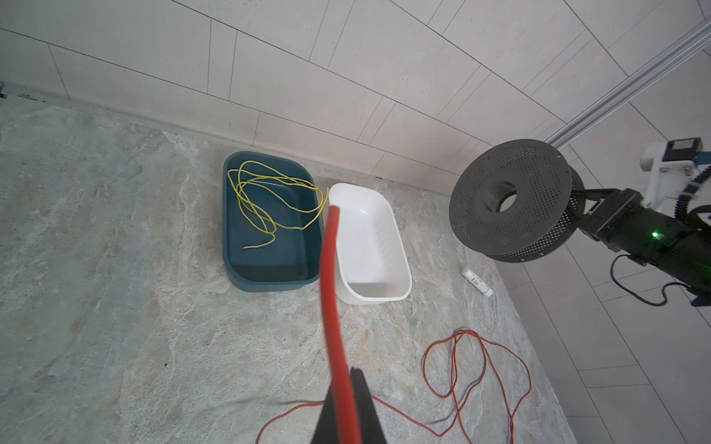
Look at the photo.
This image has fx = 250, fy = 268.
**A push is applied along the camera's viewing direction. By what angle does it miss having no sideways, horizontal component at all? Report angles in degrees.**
46 deg

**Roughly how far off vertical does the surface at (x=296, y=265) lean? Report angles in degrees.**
86 deg

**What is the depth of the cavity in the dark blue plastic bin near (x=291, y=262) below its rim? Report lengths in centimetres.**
6 centimetres

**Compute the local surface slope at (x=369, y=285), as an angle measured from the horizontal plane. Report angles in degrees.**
2 deg

